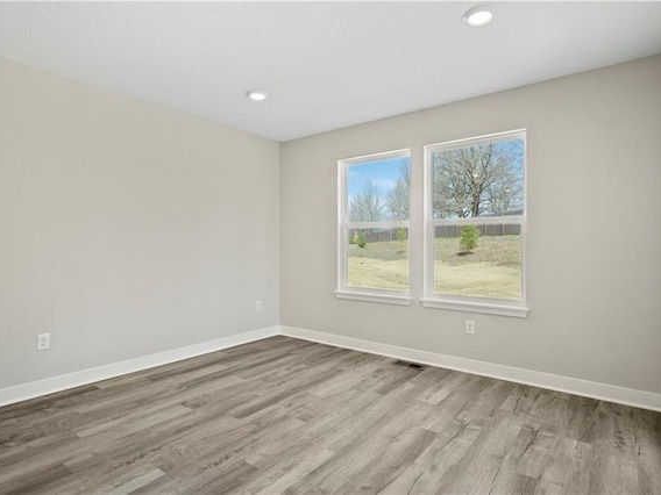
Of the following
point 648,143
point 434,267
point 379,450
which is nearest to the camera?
point 379,450

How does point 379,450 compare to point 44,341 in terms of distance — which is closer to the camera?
point 379,450

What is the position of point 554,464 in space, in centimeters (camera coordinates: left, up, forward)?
(-119, -115, 206)

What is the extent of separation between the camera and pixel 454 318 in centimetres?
368

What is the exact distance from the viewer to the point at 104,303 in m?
3.39

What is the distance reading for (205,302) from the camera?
423cm

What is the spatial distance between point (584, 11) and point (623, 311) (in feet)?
6.74

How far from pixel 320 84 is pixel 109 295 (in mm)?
2597

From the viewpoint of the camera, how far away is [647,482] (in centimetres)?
190

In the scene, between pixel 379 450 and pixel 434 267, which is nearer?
pixel 379 450

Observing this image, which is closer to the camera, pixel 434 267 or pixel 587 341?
pixel 587 341

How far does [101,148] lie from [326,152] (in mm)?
2357

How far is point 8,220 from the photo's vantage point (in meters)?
2.86

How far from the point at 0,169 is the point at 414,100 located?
133 inches

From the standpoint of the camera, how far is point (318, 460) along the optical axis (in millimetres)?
2103

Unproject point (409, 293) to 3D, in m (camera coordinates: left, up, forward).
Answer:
(-0.81, -0.48, 4.03)

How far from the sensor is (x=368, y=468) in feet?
6.65

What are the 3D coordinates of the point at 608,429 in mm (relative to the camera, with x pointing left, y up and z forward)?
(-1745, -1146, 2445)

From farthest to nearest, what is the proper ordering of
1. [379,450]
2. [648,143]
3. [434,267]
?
[434,267], [648,143], [379,450]

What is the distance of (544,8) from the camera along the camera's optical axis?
88.7 inches

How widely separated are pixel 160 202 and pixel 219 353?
1698mm

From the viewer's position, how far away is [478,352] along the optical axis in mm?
3520

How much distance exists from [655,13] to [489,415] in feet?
8.78
